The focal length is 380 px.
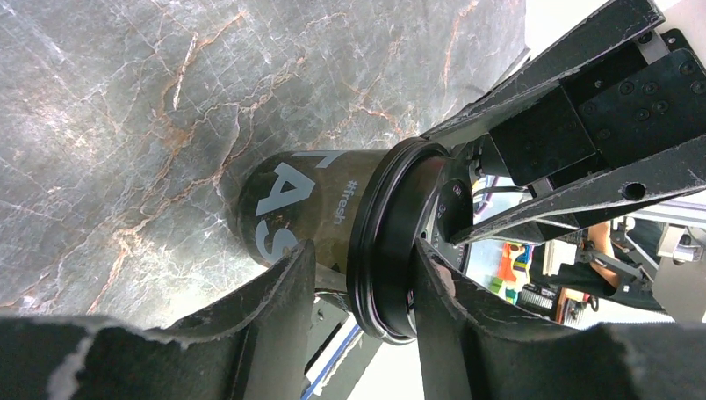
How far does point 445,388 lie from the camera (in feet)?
0.259

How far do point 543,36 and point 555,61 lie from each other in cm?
58.0

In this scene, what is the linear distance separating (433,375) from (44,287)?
0.137 m

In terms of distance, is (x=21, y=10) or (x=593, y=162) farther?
(x=593, y=162)

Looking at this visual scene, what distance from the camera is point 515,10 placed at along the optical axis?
55.6 centimetres

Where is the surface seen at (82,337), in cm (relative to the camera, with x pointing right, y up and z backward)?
(-2.4, -1.2, -3.4)

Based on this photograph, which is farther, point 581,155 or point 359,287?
point 581,155

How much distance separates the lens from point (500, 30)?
20.19 inches

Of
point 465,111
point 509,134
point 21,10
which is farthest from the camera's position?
point 509,134

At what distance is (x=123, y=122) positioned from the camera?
14.9cm

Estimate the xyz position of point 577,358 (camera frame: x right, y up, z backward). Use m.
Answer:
(0.022, -0.015, -0.036)

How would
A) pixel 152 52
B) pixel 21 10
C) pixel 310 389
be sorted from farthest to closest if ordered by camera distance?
pixel 310 389 → pixel 152 52 → pixel 21 10

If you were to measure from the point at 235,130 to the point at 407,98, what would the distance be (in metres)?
0.182

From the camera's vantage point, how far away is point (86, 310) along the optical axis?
0.149 metres

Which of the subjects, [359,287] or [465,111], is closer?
[359,287]

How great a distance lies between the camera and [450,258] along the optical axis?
0.174 metres

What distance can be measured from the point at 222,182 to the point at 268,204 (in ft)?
0.097

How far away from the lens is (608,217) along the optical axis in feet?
0.624

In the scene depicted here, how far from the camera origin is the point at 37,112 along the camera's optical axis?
0.127 meters

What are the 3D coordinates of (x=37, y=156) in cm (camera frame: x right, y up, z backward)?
(-10.5, 1.5, -12.9)

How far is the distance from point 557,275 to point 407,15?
53.07 inches

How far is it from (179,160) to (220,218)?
3.7 centimetres

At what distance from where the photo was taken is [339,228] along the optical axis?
14.5 centimetres
